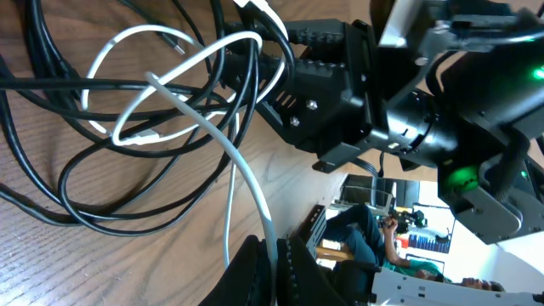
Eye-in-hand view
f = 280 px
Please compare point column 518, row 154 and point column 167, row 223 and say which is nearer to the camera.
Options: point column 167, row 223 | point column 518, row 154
point column 518, row 154
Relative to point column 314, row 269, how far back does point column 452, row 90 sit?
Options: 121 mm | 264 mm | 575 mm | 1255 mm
121 mm
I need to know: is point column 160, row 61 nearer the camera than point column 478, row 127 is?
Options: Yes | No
No
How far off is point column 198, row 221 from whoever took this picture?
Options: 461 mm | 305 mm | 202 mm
305 mm
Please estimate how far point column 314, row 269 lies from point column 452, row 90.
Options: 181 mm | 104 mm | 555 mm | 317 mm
181 mm
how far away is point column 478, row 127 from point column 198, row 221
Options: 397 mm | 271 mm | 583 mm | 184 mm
271 mm
